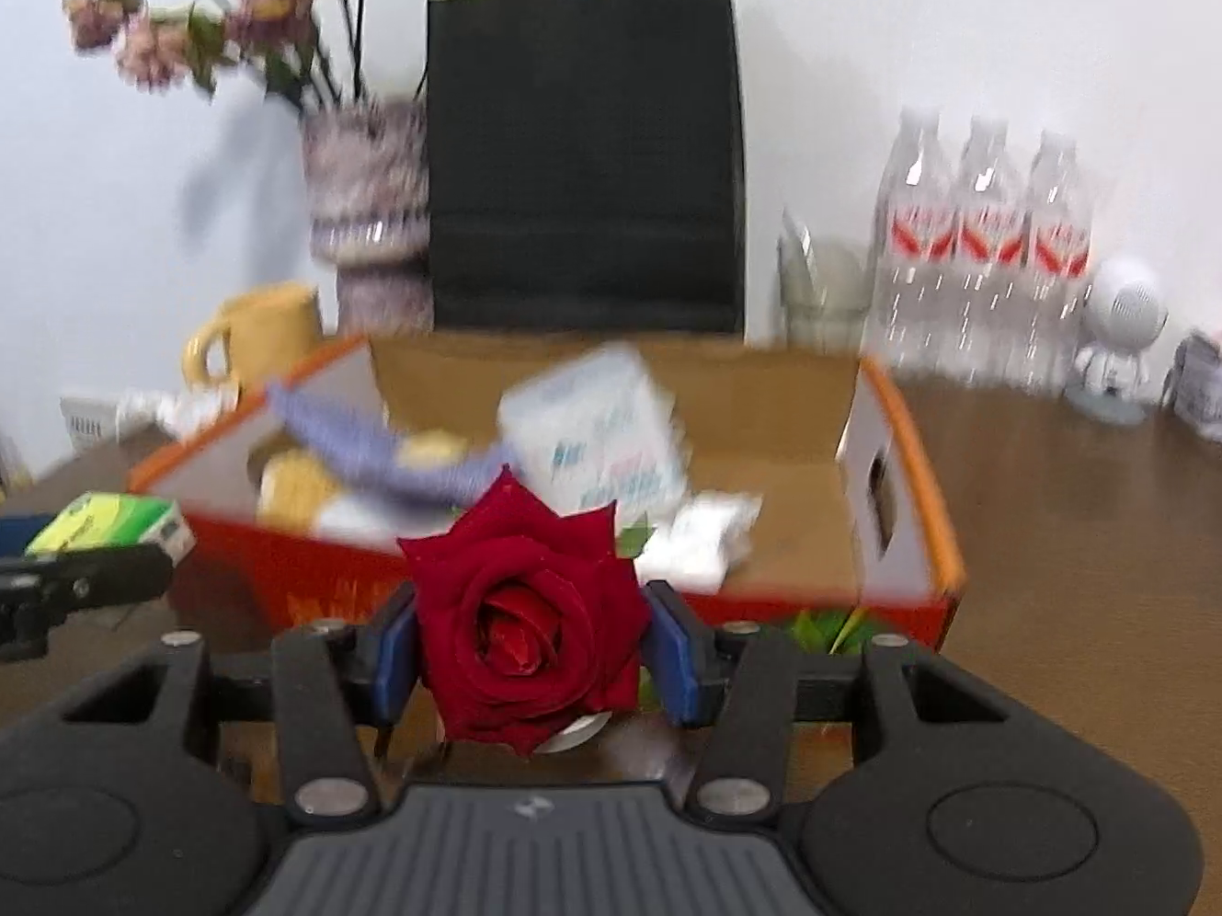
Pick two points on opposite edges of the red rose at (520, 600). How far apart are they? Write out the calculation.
Actual size: about 4.4 cm
Opposite edges: (484, 494), (564, 726)
Size in the image = sqrt((564 - 484)^2 + (726 - 494)^2) = 245 px
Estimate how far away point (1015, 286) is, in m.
0.443
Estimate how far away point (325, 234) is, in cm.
58.7
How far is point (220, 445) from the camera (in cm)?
32.6
